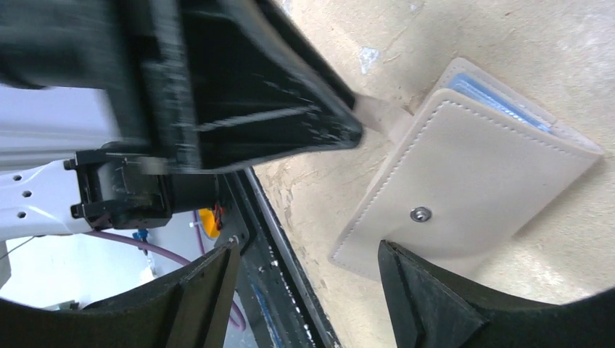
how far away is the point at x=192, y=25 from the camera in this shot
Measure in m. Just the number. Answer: 0.104
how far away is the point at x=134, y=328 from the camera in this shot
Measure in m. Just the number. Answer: 0.061
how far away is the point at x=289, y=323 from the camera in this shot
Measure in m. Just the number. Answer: 0.324
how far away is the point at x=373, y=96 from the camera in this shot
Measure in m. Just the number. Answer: 0.214
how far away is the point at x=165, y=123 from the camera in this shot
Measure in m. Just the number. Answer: 0.113
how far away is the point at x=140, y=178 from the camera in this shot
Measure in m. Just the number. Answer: 0.329
